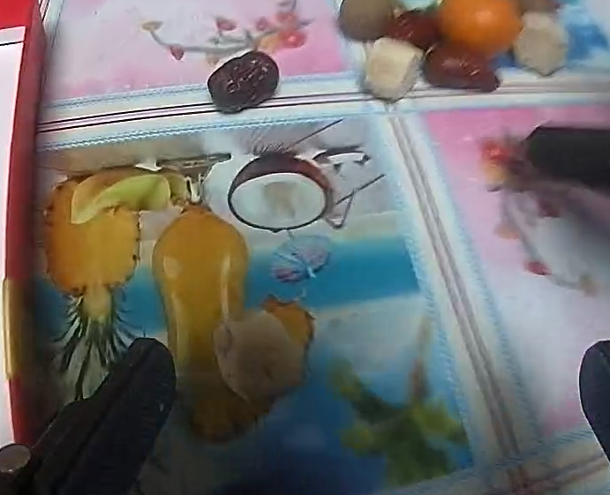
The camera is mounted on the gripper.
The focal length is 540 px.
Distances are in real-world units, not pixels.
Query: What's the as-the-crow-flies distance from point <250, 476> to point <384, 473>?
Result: ~3.5cm.
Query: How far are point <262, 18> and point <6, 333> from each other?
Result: ~16.6cm.
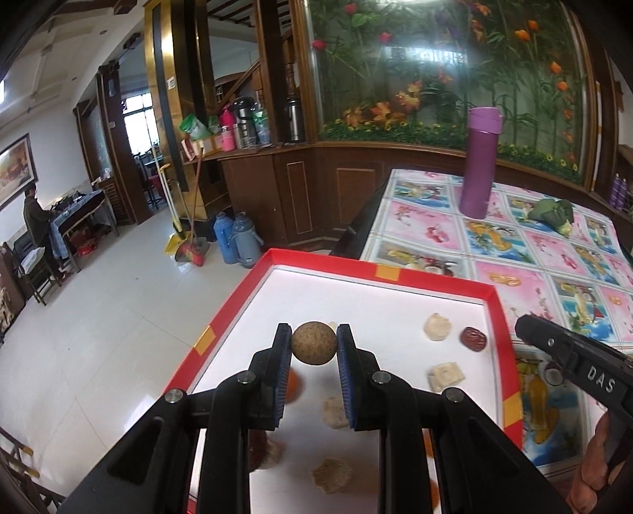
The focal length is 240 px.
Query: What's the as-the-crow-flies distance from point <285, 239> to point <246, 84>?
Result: ~126.8cm.
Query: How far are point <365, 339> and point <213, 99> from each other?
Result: ~220.0cm.
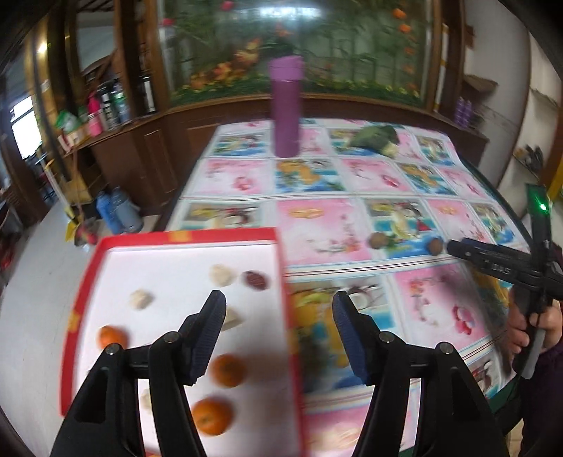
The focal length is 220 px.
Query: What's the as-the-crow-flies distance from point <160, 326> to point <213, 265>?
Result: ~9.7cm.
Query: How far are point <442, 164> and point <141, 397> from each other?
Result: ~77.9cm.
